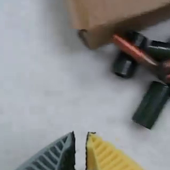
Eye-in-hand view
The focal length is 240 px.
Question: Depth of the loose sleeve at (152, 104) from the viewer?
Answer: 20.8 centimeters

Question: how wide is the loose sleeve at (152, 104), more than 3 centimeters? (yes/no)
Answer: No

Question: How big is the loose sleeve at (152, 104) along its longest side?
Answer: 4.1 centimeters

